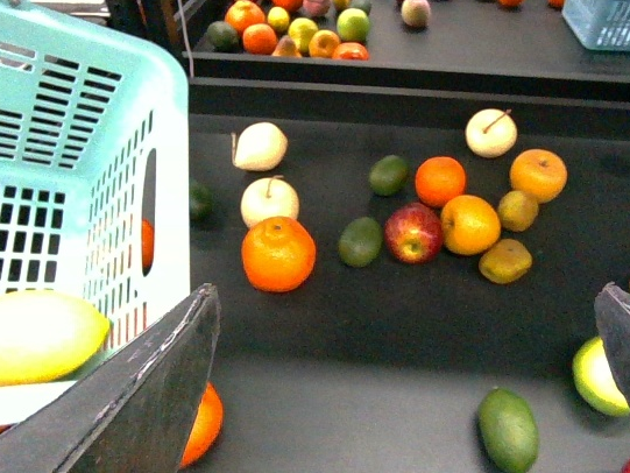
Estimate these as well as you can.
The lemon seen at <45, 336>, left of the hand or right of it?
Options: right | left
-> left
Up or down in the image to point at the lemon seen at <45, 336>?
Options: down | up
-> down
How far forward must the end effector still travel before its fingertips draw level with the lemon seen at <45, 336>?
Options: 75.7cm | 36.1cm | 17.2cm | 8.2cm
-> 17.2cm
